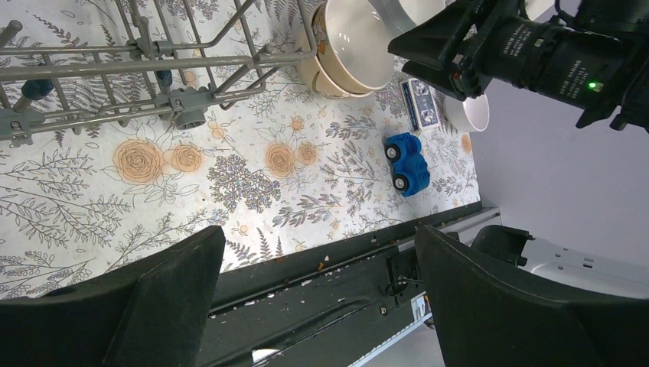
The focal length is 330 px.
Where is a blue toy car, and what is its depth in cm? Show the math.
Pixel: (411, 176)
Endpoints: (399, 135), (415, 193)
Size in pixels = sqrt((415 - 399)^2 + (193 - 135)^2) = 60 px
True size ≈ 9.2 cm
Distance = focal length * true size / size in pixels = 330 * 9.2 / 60 = 50.6 cm
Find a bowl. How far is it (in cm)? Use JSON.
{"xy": [467, 114], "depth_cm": 64.7}
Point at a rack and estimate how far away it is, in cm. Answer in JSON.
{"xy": [179, 103], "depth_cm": 23.0}
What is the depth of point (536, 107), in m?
0.65
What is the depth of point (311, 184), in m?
0.41
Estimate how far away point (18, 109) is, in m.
0.17
